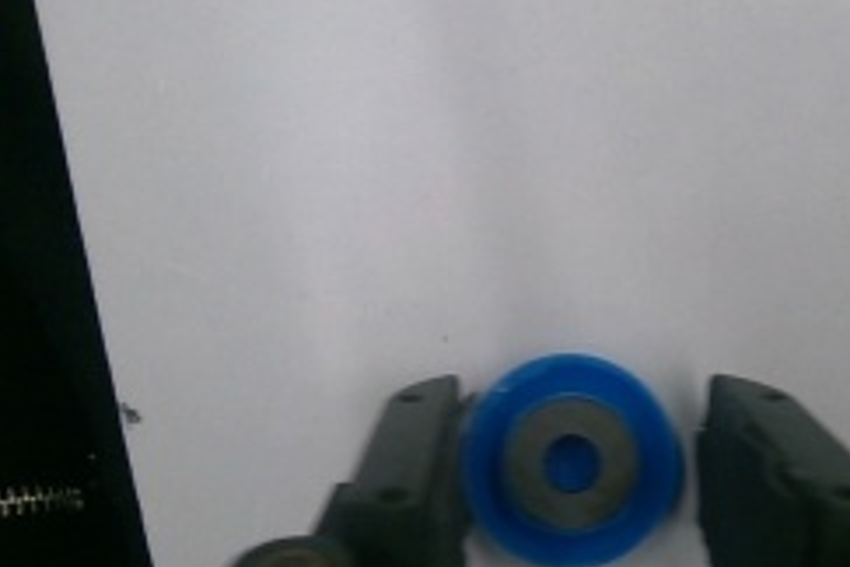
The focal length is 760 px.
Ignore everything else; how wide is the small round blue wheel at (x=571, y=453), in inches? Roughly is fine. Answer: 1
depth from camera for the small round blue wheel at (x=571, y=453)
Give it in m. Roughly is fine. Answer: 0.11
